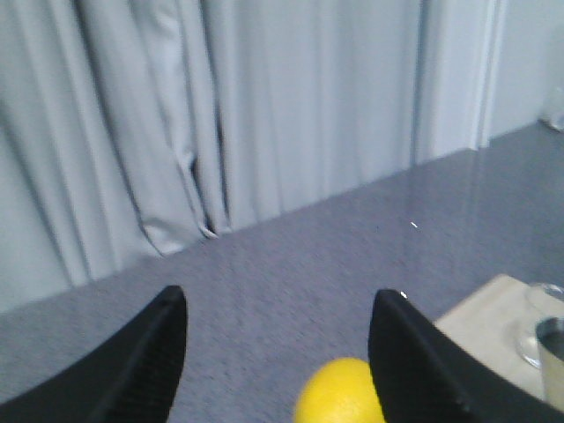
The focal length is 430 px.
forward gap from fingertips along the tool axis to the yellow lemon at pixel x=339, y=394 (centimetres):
14
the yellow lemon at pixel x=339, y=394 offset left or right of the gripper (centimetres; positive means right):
+4
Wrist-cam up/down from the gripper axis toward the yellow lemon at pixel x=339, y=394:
down
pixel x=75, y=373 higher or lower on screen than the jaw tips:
lower
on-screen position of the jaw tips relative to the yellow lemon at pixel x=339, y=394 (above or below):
above
